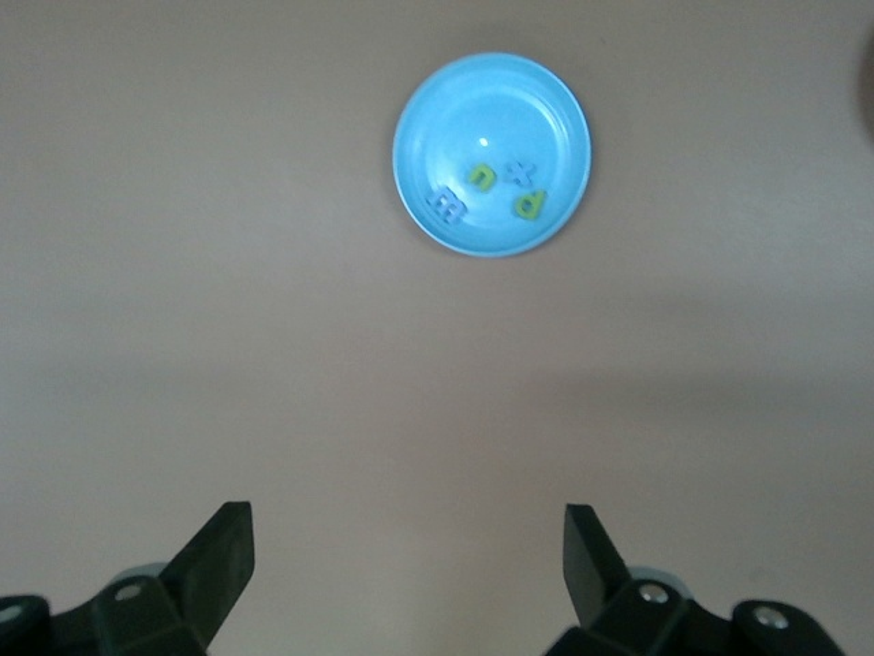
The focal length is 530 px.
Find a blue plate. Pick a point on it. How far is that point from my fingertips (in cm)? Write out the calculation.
Where the fingertips would meet: at (408, 534), depth ≈ 16.4 cm
Blue plate: at (493, 144), depth ≈ 55.4 cm
Forward = object depth - fingertip depth = 55.4 - 16.4 = 39.0 cm
Right of the fingertips ≈ 6.5 cm
Down from the fingertips ≈ -26.1 cm
Total distance = √(forward² + right² + down²) = √(39.0² + 6.5² + (-26.1)²) = 47.4 cm
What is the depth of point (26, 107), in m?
0.61
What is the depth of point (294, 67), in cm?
56.9
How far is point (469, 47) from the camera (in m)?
0.55
